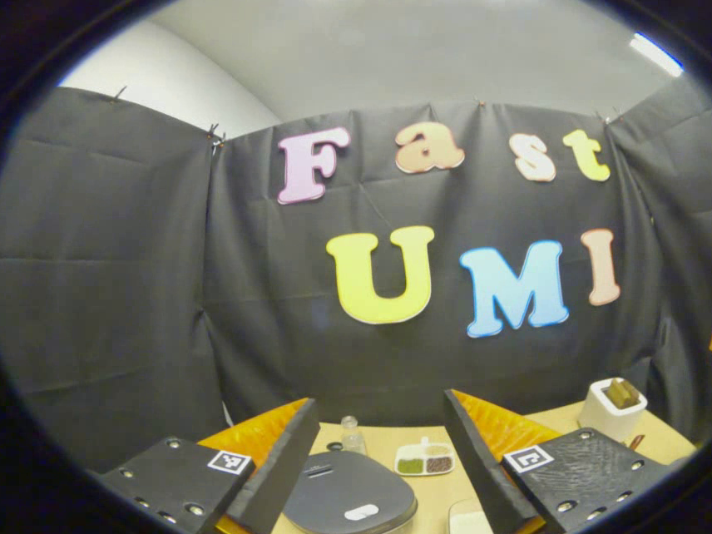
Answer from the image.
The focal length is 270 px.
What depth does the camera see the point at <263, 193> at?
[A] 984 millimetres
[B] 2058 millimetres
A
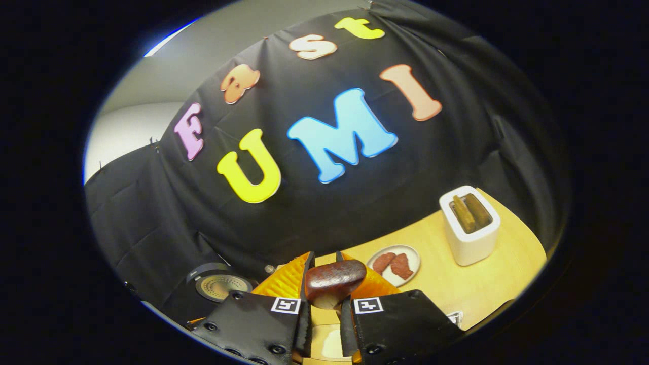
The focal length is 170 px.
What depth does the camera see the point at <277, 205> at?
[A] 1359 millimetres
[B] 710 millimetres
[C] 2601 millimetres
B
